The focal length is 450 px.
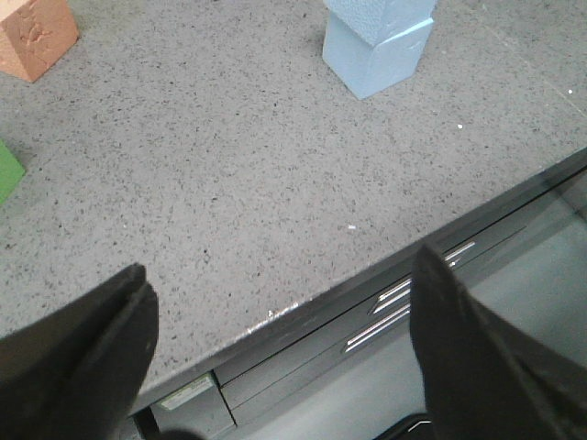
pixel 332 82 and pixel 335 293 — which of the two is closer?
pixel 335 293

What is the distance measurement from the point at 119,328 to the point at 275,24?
39.1 cm

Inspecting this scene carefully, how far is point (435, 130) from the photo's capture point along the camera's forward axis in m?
0.375

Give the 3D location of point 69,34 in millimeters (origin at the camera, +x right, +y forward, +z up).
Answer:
(-192, 387, 141)

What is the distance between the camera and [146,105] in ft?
1.210

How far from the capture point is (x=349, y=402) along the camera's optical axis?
1083 millimetres

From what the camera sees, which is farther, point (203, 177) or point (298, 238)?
point (203, 177)

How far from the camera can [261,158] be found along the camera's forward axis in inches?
13.77

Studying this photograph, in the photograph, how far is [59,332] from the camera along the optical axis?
0.075 meters

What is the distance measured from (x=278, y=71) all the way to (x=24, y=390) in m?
0.364

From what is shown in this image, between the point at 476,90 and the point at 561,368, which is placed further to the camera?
the point at 476,90

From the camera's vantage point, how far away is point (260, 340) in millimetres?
311

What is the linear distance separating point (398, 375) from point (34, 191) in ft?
3.316

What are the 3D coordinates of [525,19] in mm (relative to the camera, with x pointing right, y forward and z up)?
(231, 455, 180)

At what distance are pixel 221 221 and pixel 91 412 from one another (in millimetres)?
242

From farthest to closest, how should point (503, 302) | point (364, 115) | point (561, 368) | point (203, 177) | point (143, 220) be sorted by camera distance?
point (503, 302) > point (364, 115) > point (203, 177) > point (143, 220) > point (561, 368)

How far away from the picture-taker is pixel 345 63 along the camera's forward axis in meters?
0.379

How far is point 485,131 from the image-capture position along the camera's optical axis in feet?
1.240

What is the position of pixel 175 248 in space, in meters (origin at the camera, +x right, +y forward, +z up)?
(-0.081, 0.307, -0.034)

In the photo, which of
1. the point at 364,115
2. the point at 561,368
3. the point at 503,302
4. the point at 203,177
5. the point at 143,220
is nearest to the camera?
the point at 561,368

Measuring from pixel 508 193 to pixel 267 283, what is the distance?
20.6cm

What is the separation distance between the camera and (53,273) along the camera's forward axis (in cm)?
29.3

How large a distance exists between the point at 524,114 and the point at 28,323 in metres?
0.406
